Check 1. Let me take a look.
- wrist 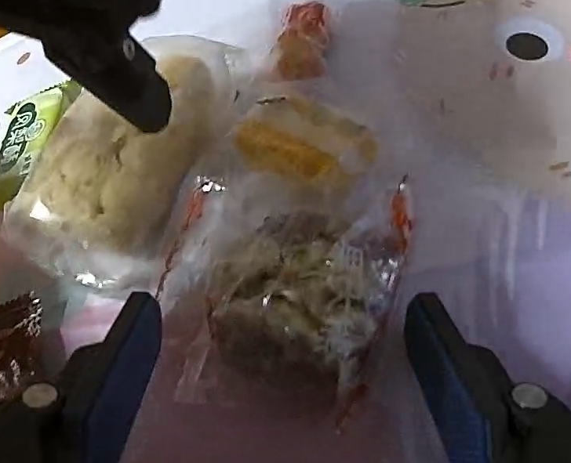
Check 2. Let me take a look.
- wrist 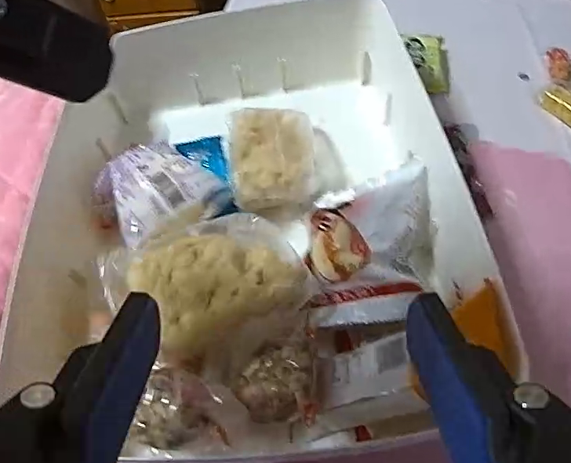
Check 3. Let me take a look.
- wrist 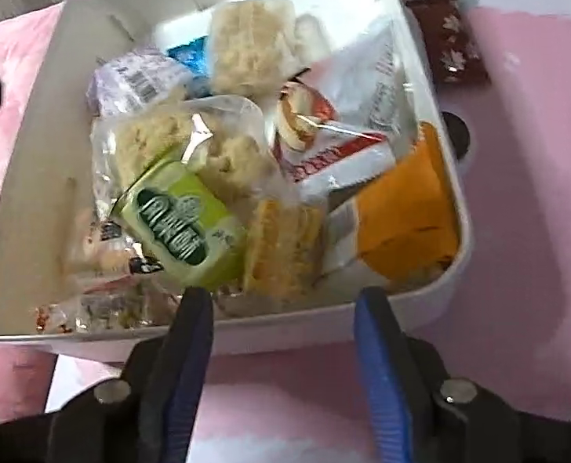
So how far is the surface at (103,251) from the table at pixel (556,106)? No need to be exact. Approximately 282 mm
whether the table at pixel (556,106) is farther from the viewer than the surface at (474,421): Yes
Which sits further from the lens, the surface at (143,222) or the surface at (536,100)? The surface at (536,100)
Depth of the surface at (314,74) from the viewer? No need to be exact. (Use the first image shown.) Approximately 178 mm
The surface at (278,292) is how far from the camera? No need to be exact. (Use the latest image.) Approximately 206 mm
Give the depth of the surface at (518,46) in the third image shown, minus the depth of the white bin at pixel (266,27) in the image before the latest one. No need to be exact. -86 mm
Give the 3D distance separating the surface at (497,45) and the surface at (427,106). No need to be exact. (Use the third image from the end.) Approximately 46 mm
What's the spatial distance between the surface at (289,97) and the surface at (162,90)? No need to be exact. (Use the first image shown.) Approximately 46 mm
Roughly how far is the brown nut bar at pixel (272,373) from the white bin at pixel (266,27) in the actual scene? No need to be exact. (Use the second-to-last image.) Approximately 267 mm
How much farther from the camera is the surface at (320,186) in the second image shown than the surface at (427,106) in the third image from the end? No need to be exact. 186 mm
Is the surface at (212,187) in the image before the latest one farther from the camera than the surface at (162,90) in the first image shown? Yes
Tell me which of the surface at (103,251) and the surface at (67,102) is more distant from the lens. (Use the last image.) The surface at (67,102)
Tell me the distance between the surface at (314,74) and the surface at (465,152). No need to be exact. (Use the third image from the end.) Approximately 66 mm
